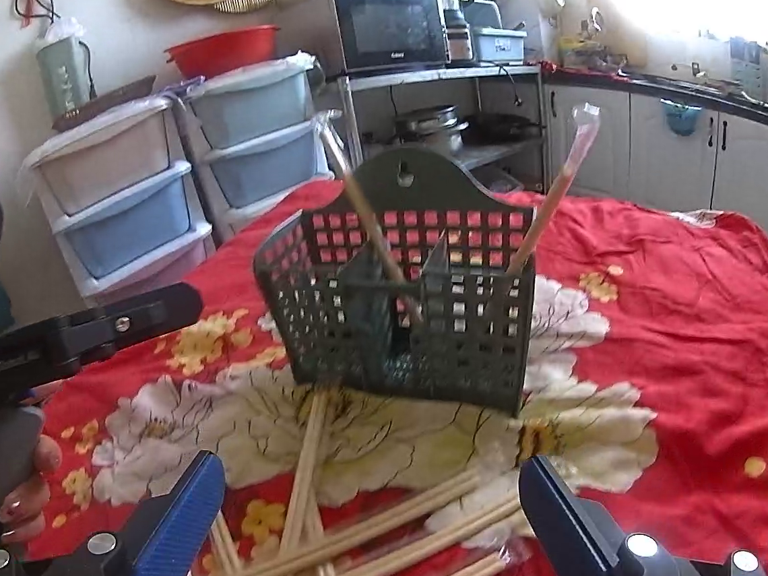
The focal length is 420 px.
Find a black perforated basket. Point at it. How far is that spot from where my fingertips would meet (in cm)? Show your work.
Where the fingertips would meet: pixel (374, 464), depth: about 12.9 cm
Black perforated basket: pixel (347, 330), depth: about 26.9 cm
Forward = object depth - fingertip depth = 26.9 - 12.9 = 14.0 cm
Right of the fingertips: about -1.7 cm
Down from the fingertips: about -4.9 cm
Straight-line distance = sqrt(forward^2 + right^2 + down^2) = sqrt(14.0^2 + (-1.7)^2 + (-4.9)^2) = 14.9 cm
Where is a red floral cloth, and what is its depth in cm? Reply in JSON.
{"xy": [717, 339], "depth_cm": 25.6}
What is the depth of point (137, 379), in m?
0.35
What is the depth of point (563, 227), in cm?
45.1
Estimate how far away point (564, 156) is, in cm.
165.2
